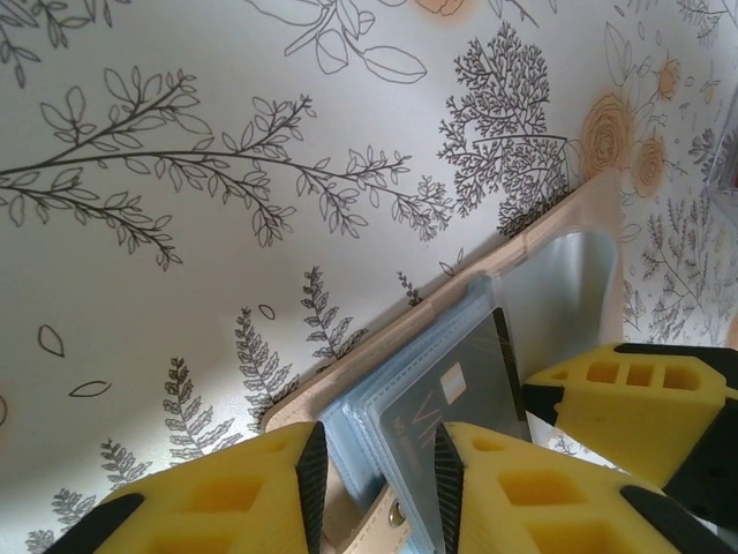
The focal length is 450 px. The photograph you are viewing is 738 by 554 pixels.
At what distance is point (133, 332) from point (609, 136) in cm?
18.4

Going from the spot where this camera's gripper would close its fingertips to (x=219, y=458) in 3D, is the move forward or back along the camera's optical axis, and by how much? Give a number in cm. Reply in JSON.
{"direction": "back", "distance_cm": 2.1}

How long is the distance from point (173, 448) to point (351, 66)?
3.87 inches

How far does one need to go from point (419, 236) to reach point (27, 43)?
9.5cm

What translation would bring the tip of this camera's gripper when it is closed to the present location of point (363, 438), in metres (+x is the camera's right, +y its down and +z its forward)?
(-0.004, 0.008, 0.026)

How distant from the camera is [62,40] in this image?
76 millimetres

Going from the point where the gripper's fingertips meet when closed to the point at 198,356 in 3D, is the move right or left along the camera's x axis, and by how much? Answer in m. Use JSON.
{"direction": "left", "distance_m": 0.041}

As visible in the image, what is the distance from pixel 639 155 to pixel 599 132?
0.122ft

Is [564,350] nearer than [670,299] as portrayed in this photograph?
Yes

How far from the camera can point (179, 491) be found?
0.208 feet

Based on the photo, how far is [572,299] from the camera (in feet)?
0.541

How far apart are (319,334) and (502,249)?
0.233ft

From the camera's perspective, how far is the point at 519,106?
14.6 centimetres

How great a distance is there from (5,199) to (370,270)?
0.079 m

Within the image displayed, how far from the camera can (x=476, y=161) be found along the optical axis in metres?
0.139

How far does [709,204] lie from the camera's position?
0.259m

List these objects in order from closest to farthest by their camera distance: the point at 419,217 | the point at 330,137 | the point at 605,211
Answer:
the point at 330,137, the point at 419,217, the point at 605,211

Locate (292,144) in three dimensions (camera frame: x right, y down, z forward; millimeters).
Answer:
(-19, -31, 103)

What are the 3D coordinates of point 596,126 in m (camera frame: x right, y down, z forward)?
(0.087, -0.059, 0.174)

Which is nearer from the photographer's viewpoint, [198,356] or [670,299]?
[198,356]

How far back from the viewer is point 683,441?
14.5 cm

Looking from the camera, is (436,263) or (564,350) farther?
(564,350)

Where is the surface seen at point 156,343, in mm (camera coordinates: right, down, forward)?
(-46, 14, 94)

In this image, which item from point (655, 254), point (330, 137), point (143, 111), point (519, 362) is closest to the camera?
point (143, 111)

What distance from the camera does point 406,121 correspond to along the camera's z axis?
120mm

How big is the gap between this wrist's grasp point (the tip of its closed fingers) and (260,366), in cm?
3.6

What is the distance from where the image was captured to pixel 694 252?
0.259 meters
